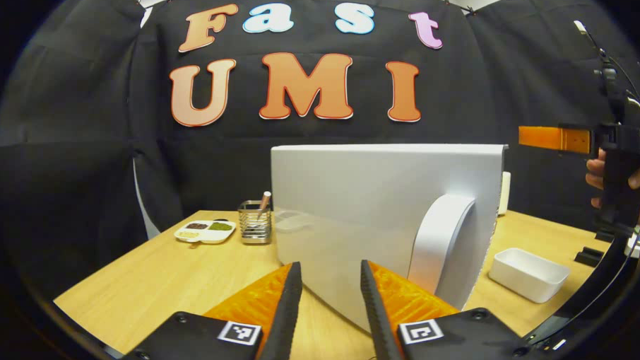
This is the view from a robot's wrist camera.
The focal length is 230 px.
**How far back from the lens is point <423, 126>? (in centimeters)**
85.8 cm.

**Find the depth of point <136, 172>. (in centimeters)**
78.7 cm.

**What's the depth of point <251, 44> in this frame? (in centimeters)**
76.3 cm.

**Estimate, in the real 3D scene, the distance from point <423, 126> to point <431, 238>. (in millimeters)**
874 mm.

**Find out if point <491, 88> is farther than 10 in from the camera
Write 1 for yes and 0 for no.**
1

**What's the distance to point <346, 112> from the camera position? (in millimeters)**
840 mm.

